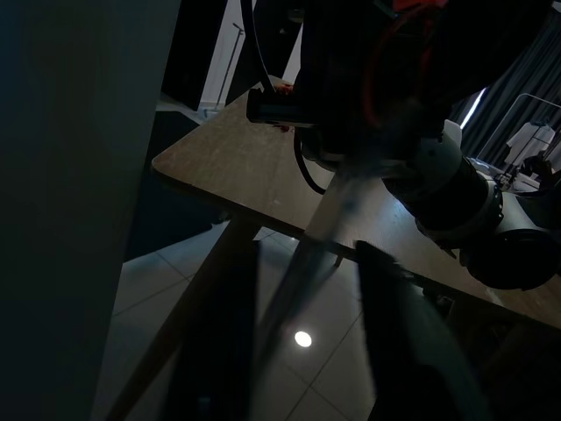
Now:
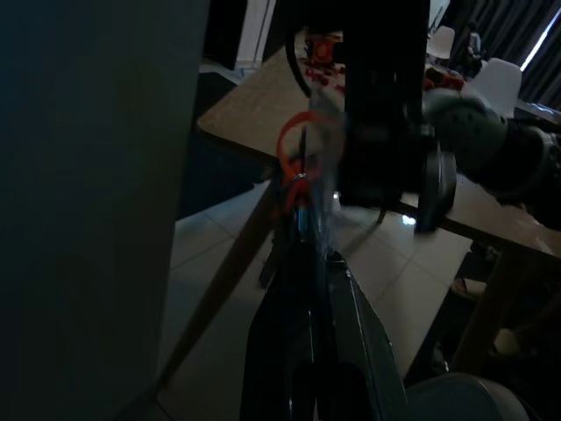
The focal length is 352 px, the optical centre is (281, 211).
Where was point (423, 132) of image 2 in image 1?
moved
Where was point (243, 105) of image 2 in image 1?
[202, 147]
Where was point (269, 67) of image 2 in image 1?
[231, 110]
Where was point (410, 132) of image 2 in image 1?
moved
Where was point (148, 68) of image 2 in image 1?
[101, 104]
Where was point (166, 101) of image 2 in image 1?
[118, 139]
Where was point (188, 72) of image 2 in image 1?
[145, 111]
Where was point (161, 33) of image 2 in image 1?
[118, 70]
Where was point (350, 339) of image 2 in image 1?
on the gripper
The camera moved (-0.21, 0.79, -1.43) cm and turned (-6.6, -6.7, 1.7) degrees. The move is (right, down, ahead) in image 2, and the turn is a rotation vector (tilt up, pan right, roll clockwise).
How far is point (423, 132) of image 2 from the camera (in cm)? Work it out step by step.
In image 1: it moved, so can't triangulate
Depth by eye ≈ 19.4 cm
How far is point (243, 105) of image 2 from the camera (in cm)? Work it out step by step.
In image 1: (202, 147)
Lens distortion: small
With the camera's turn undone = (202, 147) rotated by (6.6, 6.7, -1.7) degrees = (240, 108)
Disparity in x = 240 - 243 = -3 px, too small to triangulate
Depth by eye ≈ 49.8 cm
